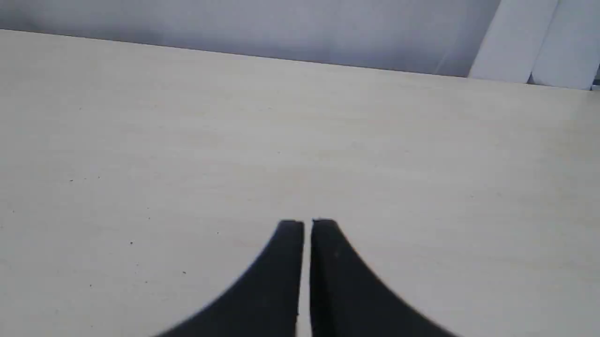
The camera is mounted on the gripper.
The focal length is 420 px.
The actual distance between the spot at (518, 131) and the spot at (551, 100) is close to 0.154m.
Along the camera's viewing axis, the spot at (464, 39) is 0.687m out.
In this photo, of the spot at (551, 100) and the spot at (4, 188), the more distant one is the spot at (551, 100).
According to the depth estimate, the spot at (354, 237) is 0.365m from the camera.
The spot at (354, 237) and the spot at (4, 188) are 0.307m apart.
